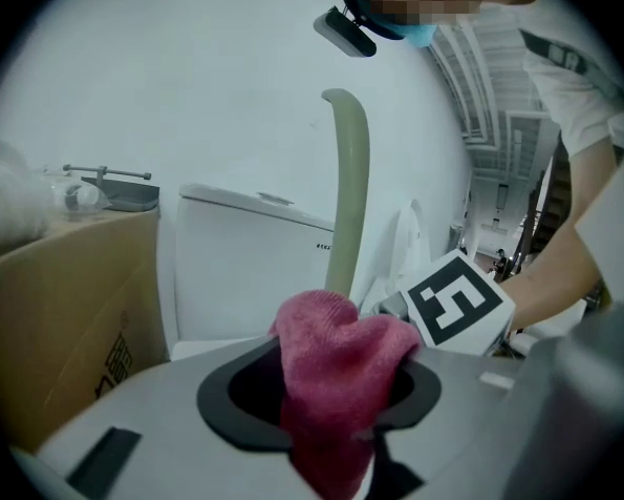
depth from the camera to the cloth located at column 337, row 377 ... 6.4 cm
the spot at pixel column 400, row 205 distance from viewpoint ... 86.6 cm
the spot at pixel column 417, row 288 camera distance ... 11.5 cm
